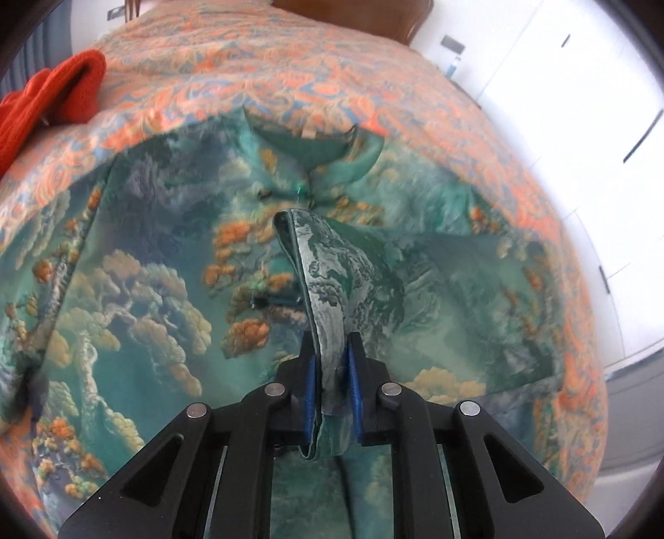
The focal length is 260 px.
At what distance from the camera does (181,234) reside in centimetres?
15.4

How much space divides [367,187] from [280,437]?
20.4 centimetres

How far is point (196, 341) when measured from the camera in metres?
0.13

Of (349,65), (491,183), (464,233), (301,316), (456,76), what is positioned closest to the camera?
(301,316)

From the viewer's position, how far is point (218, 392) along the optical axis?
4.78 inches

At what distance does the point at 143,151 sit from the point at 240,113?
0.328ft

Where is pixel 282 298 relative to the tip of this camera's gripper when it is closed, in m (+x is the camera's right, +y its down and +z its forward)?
(-0.029, -0.020, 0.028)

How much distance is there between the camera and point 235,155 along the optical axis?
18.3 centimetres

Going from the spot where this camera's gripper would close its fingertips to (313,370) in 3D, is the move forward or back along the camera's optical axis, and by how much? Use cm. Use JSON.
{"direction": "back", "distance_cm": 3.9}

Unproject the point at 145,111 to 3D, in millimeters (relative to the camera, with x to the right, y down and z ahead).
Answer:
(-222, -198, 201)

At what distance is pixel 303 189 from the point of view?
191mm

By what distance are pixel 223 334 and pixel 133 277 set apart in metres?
0.07

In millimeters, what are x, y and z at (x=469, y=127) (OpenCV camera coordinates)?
(310, -327, 434)

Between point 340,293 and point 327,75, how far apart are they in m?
0.46

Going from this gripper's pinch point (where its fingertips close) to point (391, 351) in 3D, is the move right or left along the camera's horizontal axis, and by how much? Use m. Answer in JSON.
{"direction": "right", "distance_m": 0.041}

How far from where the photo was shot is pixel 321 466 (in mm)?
114

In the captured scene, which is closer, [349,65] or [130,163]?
[130,163]

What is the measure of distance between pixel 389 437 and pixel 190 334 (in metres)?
0.12

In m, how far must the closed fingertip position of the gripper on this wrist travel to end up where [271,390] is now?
0.06

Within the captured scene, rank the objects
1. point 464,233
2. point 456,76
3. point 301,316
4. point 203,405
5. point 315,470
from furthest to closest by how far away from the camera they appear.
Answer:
point 456,76 → point 464,233 → point 301,316 → point 315,470 → point 203,405

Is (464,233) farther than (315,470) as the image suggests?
Yes

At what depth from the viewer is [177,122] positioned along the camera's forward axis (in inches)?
7.92

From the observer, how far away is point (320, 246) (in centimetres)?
12.9

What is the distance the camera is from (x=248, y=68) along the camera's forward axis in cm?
32.7

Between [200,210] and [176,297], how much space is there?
66 mm

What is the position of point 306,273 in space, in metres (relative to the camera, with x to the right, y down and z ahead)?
(-0.011, -0.001, 0.119)

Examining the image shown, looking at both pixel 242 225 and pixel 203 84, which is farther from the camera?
pixel 203 84
